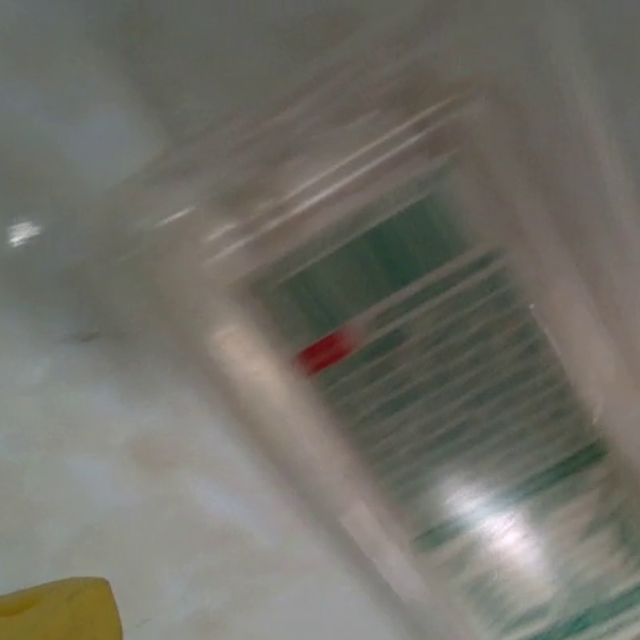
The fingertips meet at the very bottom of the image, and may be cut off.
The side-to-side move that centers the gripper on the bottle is 3 mm left.
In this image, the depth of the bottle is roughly 123 mm.
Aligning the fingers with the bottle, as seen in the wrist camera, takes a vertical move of 39 mm up.
